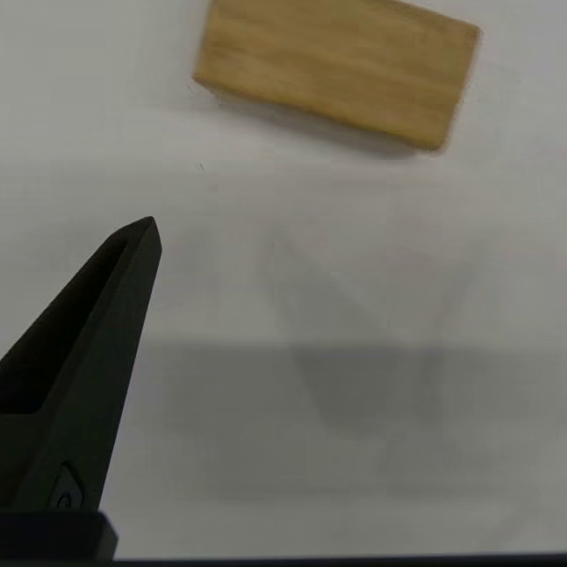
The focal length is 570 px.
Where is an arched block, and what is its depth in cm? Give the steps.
Pixel: (336, 50)
Opposite edges: (206, 14), (464, 88)
Span in the image = sqrt((464 - 206)^2 + (88 - 14)^2) = 268 px
Real span ≈ 5.9 cm
Depth = focal length * real span / span in the image = 570 * 5.9 / 268 = 12.5 cm
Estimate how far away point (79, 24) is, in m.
0.151
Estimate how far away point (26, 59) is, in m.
0.151
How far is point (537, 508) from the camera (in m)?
0.182
